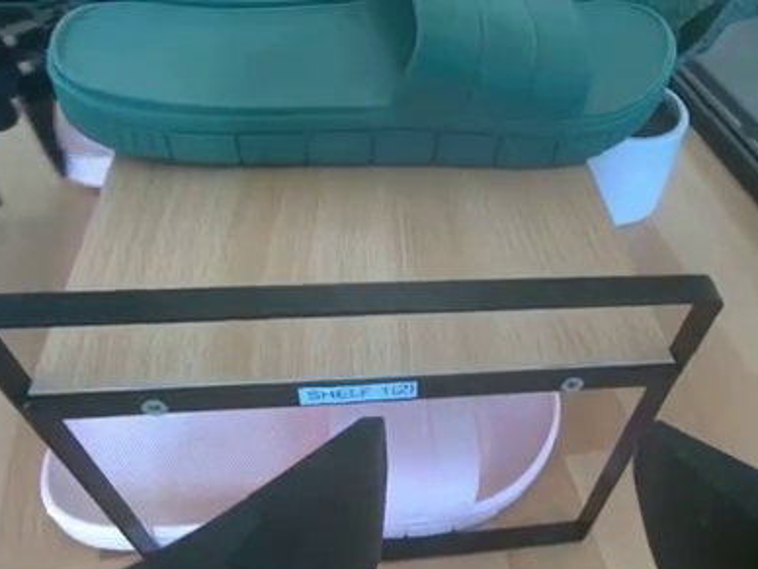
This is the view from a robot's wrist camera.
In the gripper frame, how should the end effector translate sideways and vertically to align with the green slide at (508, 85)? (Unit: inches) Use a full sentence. To center the green slide at (508, 85) on the tool axis, the gripper moves 0.3 in to the right and 2.6 in up.
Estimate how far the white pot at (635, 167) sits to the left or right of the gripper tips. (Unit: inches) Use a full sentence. Taken left-right from the claw, the white pot at (635, 167) is located 4.5 in to the right.
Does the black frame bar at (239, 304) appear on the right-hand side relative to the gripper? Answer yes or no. No
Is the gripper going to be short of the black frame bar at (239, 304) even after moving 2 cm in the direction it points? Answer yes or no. Yes
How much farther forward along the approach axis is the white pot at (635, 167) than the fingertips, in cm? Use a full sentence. The forward offset of the white pot at (635, 167) from the gripper's fingertips along the gripper's pointing direction is 36.3 cm.
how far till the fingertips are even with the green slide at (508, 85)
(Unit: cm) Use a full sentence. To be level with the green slide at (508, 85), the gripper must still advance 16.5 cm.
